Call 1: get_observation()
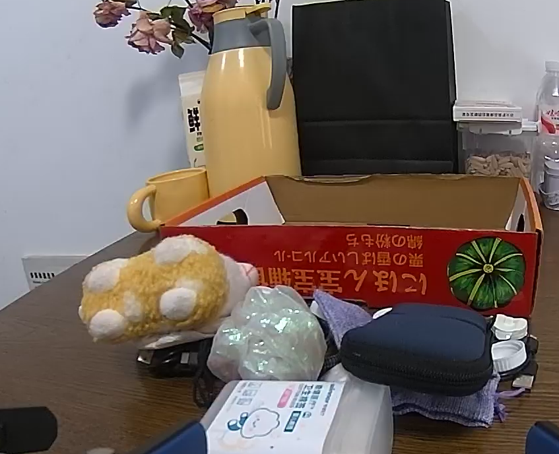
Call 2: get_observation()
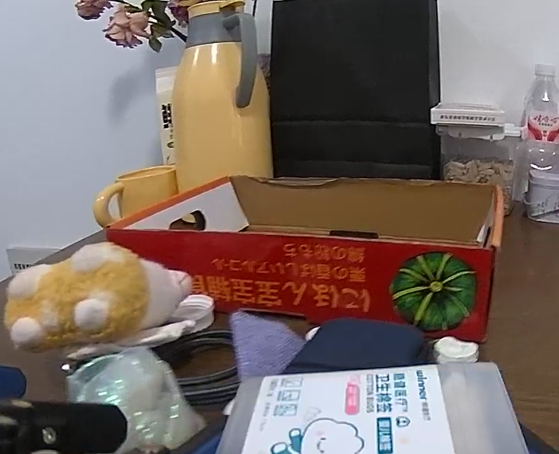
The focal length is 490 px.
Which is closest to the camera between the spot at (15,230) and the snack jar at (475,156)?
the snack jar at (475,156)
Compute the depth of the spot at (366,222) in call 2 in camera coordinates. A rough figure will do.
56 centimeters
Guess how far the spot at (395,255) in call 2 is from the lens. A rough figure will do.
32 centimeters
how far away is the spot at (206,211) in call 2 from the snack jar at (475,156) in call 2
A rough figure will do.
37 centimeters
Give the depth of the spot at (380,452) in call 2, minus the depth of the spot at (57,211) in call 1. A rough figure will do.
-116 centimeters
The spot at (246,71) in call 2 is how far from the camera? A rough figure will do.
60 centimeters
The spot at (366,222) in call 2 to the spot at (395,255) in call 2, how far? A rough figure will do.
24 centimeters
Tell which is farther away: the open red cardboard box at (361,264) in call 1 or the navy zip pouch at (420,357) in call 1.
the open red cardboard box
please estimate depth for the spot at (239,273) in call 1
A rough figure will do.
36 centimeters
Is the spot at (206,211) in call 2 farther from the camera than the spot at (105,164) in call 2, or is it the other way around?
the spot at (105,164) in call 2
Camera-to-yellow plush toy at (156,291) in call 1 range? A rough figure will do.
30 centimeters
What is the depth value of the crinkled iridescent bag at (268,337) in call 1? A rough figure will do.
25 centimeters
